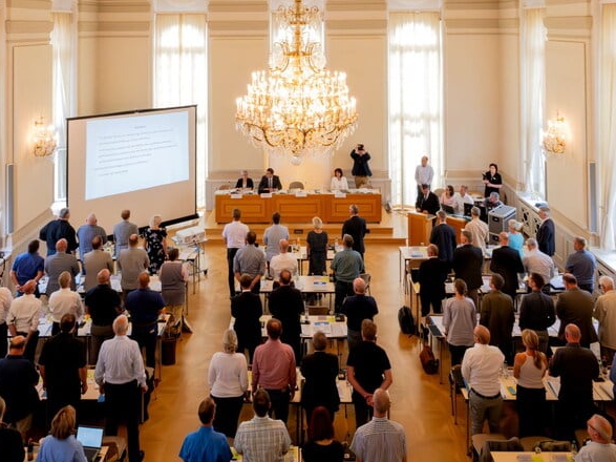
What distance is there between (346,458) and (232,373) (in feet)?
4.35

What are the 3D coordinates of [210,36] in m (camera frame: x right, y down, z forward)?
(-2.26, -4.50, 19.65)

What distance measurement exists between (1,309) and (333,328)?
3713mm

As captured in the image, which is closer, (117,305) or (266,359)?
(266,359)

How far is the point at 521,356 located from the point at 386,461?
7.08ft

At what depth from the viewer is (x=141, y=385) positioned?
8.16 metres

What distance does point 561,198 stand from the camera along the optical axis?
1451cm

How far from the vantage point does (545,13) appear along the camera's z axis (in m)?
16.6

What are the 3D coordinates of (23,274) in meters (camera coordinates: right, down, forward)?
(-3.59, 0.55, 10.72)

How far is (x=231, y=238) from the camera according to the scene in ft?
42.4

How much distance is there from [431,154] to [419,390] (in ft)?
36.8

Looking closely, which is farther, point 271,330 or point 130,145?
point 130,145

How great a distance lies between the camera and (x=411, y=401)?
9.66 meters

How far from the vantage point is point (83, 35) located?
19278 millimetres

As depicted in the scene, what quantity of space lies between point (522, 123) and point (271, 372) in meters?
11.7

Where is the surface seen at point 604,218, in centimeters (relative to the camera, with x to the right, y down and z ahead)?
(445, -18, 1275)

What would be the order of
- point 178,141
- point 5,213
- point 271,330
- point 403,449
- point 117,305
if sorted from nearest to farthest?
1. point 403,449
2. point 271,330
3. point 117,305
4. point 5,213
5. point 178,141

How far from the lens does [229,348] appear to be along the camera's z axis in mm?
7577

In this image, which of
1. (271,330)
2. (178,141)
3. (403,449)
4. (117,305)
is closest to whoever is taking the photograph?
(403,449)

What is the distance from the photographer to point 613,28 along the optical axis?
1244 cm

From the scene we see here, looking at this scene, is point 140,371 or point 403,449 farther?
point 140,371

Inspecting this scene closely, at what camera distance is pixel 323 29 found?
65.1ft

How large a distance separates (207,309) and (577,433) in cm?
638
